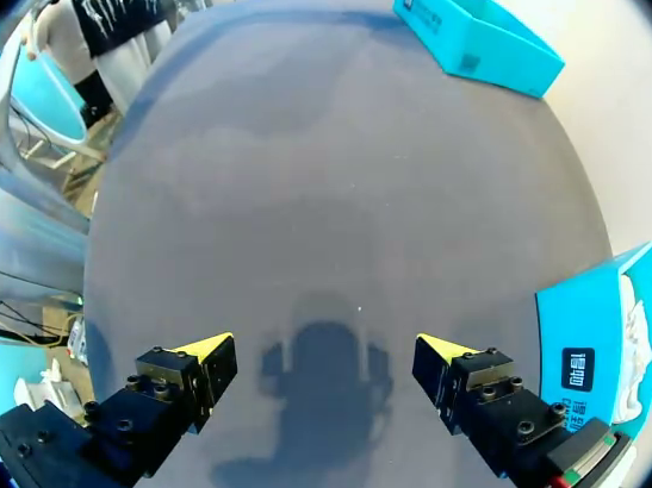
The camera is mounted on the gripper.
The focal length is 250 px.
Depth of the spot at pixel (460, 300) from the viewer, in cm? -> 24.5 centimeters.
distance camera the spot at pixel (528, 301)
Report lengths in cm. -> 24.2 centimeters.
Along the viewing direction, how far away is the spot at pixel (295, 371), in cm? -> 22.6 centimeters.
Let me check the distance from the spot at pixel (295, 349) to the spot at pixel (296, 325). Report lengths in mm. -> 25 millimeters.
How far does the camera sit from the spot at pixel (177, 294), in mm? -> 246 millimeters.
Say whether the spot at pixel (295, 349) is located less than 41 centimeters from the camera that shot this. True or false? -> True.
